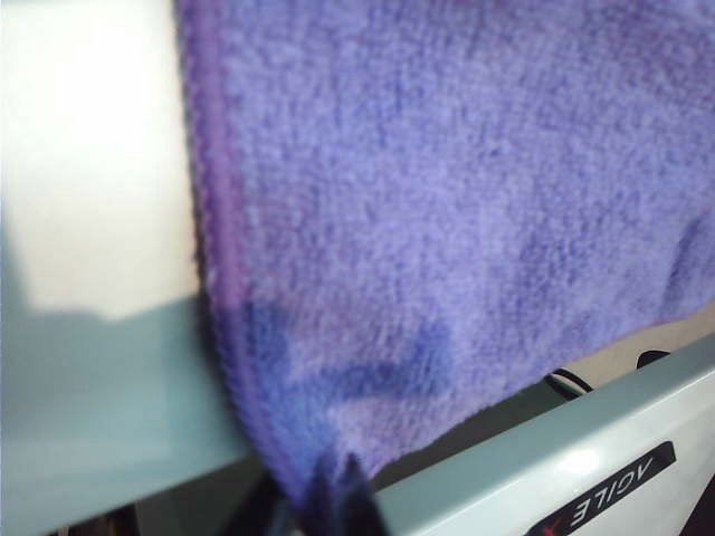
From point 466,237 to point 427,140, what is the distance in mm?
21

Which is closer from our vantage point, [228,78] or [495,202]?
[228,78]

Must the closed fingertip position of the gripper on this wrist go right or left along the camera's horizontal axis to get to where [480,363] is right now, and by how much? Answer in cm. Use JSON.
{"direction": "right", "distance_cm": 3.4}

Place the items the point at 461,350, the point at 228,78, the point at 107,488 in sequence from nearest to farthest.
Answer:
the point at 228,78, the point at 107,488, the point at 461,350

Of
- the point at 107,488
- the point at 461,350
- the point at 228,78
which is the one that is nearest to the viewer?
the point at 228,78

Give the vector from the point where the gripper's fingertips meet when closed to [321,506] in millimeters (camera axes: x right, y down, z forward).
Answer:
(0, 9, 6)

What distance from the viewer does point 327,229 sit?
3.03 inches

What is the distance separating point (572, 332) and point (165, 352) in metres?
0.102

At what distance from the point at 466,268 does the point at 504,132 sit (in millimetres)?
26

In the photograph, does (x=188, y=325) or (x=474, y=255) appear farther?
(x=474, y=255)

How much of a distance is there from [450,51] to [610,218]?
2.18 inches

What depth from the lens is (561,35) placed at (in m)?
0.084

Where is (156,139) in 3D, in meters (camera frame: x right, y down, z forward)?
(-0.025, -0.016, 0.061)

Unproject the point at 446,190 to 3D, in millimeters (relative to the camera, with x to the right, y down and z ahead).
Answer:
(14, -14, 88)

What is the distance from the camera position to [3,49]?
0.051 meters

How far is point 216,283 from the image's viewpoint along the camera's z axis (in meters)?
0.074

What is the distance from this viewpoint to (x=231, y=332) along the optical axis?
0.078 meters

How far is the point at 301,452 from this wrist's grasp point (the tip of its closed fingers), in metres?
0.005

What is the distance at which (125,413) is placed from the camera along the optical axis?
7.8cm

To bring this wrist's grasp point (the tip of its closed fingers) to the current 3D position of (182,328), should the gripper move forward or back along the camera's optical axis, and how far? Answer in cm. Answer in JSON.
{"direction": "back", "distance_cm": 1.9}

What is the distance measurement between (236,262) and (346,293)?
0.019 metres

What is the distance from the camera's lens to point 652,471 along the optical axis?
26.7 centimetres

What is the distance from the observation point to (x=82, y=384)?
0.071 metres

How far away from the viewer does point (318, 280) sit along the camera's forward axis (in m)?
0.080

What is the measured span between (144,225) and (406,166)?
0.130 feet

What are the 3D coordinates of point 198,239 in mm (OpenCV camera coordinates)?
(-23, -4, 70)
